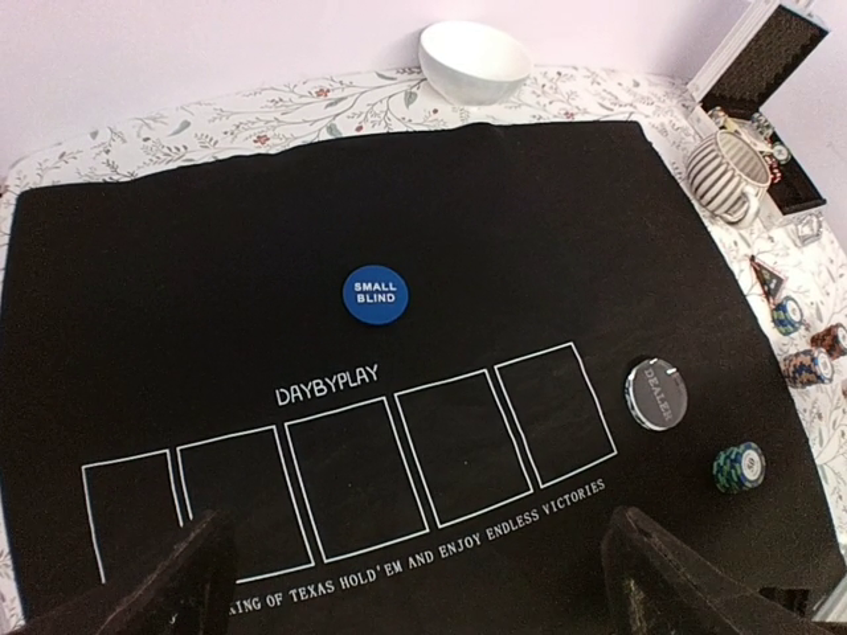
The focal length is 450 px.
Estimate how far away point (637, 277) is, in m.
0.388
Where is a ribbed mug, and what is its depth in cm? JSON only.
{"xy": [724, 176], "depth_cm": 39.9}
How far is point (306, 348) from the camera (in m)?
0.310
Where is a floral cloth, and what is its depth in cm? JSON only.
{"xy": [159, 126], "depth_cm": 38.5}
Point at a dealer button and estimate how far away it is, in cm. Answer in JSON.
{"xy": [655, 392], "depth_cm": 33.5}
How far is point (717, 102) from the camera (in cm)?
50.9
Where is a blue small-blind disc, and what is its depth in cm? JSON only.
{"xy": [375, 295], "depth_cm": 33.5}
